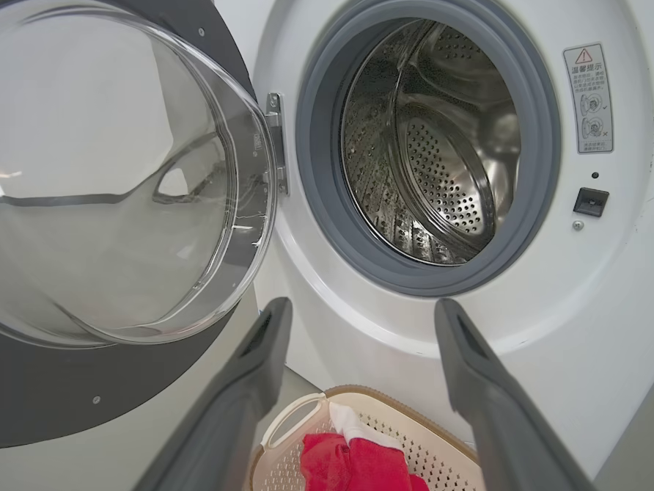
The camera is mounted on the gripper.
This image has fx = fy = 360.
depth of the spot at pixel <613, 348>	0.295 m
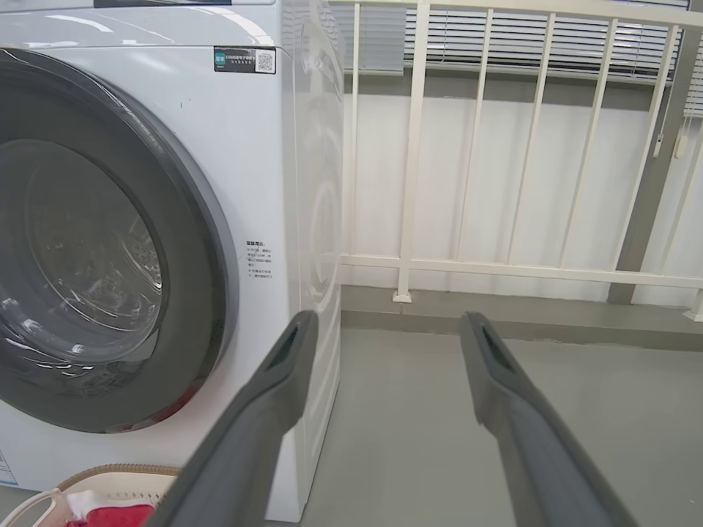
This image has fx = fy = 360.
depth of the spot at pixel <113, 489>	0.542 m
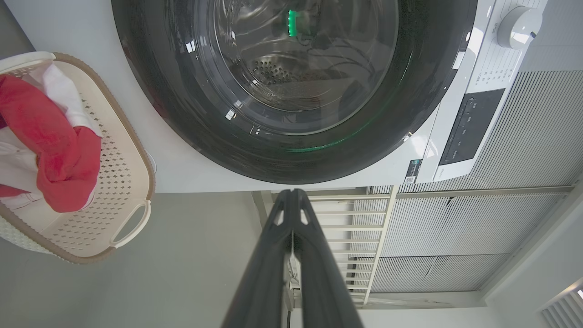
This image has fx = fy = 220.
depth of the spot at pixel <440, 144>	0.424 m
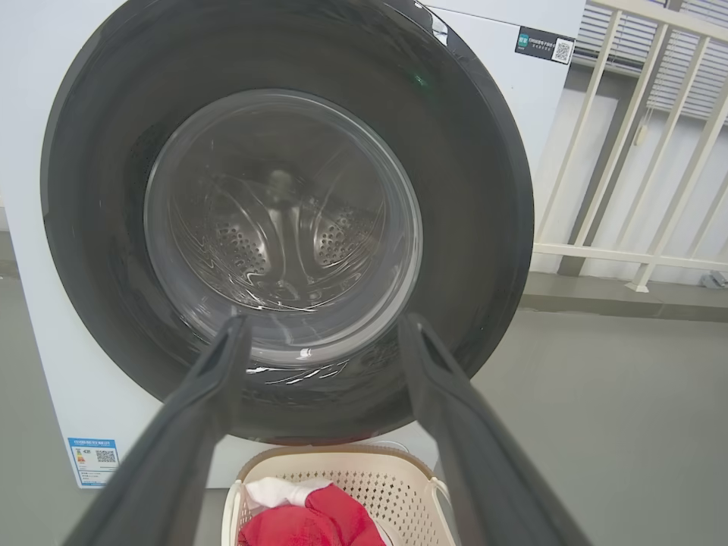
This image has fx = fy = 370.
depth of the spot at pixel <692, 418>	0.994 m
